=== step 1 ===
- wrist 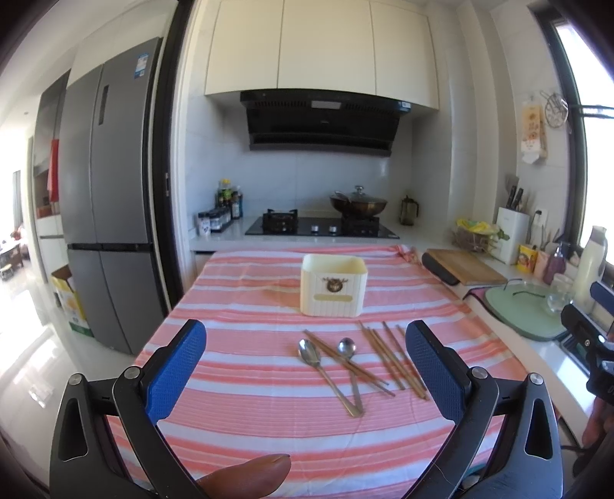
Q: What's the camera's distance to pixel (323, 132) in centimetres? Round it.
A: 124
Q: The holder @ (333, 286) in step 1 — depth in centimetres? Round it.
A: 56
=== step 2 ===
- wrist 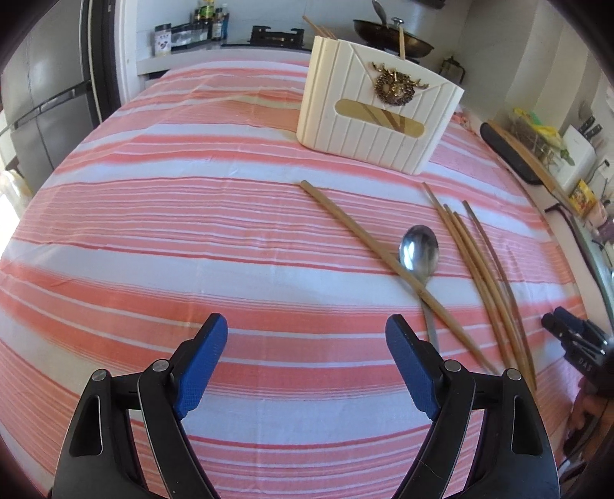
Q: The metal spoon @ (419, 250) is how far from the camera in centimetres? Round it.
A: 16
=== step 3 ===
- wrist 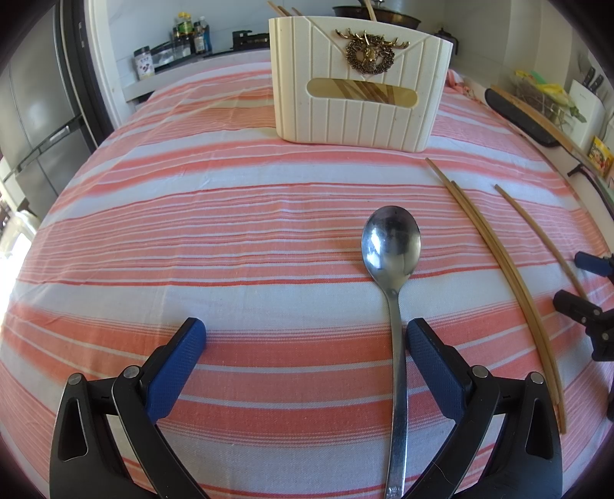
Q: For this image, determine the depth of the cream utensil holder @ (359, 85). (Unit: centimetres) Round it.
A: 16
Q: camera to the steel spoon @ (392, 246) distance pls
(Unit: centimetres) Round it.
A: 12
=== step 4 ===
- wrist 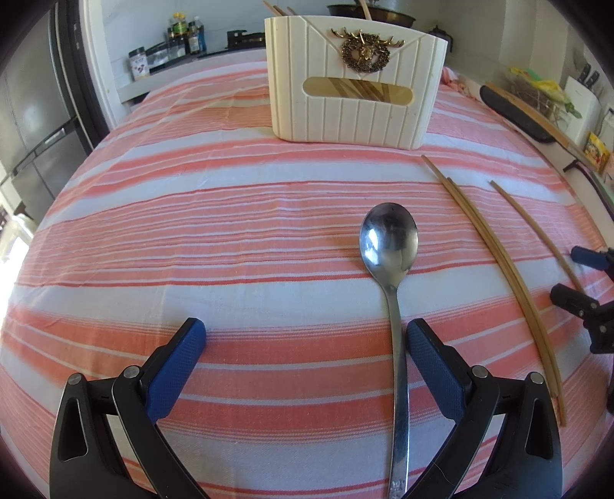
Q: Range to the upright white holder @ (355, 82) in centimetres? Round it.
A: 16
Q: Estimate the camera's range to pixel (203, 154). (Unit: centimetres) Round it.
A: 20
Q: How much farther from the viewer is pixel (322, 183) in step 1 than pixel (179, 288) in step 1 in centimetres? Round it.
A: 50
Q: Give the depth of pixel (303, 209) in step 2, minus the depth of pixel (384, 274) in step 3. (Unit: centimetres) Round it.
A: 6
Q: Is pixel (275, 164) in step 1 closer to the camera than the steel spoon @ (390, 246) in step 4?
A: no
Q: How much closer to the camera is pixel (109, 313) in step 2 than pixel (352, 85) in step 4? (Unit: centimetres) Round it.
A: 5
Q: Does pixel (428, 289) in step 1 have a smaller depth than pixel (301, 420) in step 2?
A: no
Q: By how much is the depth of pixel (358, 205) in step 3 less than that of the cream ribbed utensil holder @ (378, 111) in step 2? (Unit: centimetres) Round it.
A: 4
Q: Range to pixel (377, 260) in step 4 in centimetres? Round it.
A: 12
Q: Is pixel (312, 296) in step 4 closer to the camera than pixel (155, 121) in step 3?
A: yes
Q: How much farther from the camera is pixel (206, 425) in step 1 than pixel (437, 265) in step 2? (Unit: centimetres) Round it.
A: 10
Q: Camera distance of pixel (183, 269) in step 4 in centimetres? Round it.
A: 13
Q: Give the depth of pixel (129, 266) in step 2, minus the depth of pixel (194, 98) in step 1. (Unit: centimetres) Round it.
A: -71
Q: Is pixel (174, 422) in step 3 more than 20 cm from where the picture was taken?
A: no
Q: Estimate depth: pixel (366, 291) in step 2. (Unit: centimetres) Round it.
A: 15
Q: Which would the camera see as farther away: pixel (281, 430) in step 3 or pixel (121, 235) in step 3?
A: pixel (121, 235) in step 3
